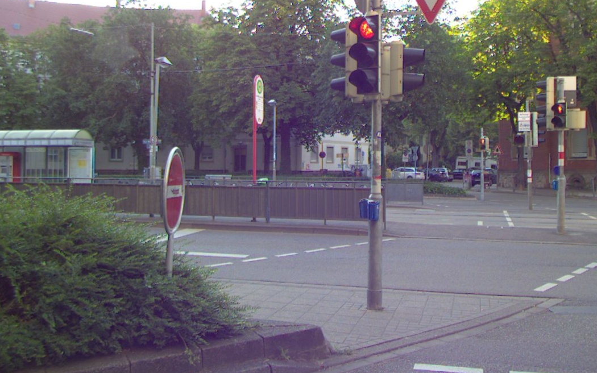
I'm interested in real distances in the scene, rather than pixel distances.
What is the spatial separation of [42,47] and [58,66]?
25.0 feet

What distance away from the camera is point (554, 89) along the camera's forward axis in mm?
12344

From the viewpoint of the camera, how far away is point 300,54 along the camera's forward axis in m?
36.0

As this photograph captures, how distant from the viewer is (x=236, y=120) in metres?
38.9

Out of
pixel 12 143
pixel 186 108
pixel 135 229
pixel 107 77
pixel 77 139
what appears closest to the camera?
pixel 135 229

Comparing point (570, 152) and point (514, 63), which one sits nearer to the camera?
point (514, 63)

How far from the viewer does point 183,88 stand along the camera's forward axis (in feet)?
142

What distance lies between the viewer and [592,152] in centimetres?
3192

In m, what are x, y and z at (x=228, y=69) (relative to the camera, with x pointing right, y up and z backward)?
(-4.30, 6.91, -33.99)

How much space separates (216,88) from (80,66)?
1321 centimetres

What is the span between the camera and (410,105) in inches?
1250

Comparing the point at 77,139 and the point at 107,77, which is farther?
the point at 107,77

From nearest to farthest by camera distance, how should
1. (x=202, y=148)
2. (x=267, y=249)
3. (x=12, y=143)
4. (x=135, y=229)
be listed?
(x=135, y=229) < (x=267, y=249) < (x=12, y=143) < (x=202, y=148)

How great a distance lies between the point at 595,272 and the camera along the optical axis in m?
7.84

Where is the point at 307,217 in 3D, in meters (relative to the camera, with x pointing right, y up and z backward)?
(0.23, -0.73, -13.96)

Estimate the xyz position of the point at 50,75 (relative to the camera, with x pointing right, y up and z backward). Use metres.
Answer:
(-21.38, 9.19, -48.37)

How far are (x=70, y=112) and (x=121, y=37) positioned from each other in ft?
21.9

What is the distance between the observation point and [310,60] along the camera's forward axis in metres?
38.7

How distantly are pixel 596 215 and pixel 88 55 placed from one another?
1402 inches

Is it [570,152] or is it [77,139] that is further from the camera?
[570,152]

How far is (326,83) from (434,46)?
26.2 m

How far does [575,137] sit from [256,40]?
2250 centimetres

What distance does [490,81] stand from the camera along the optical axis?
33.8m
